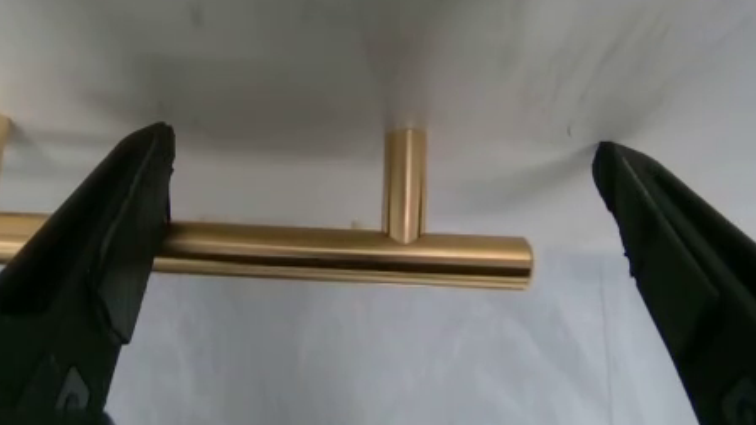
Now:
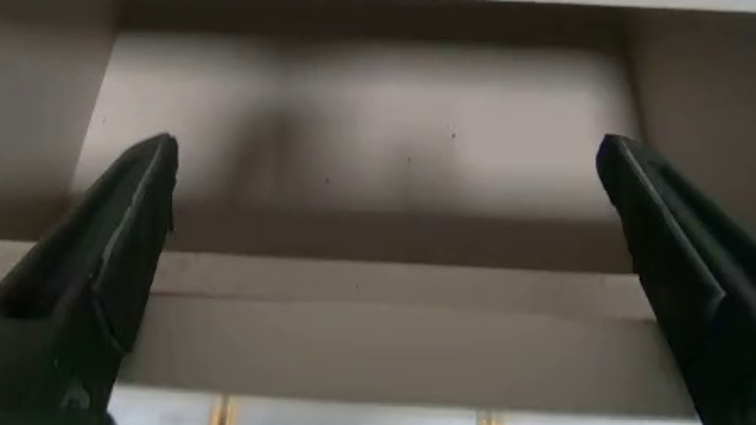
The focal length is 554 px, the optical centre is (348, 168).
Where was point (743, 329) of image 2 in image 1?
on the gripper
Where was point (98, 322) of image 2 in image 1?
on the gripper
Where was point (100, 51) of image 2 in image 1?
out of view
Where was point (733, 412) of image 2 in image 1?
on the gripper
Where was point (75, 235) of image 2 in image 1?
on the gripper
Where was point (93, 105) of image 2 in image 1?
out of view
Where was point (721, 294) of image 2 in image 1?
on the gripper
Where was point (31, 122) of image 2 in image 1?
out of view
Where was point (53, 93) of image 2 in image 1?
out of view
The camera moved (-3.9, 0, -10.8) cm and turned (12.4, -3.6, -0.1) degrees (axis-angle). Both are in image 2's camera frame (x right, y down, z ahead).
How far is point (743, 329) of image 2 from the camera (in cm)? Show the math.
Match in image 1: it moves with the camera, so can't triangulate
Estimated depth ≈ 8.2 cm
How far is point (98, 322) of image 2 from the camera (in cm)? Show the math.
Match in image 1: it moves with the camera, so can't triangulate
Estimated depth ≈ 8.7 cm
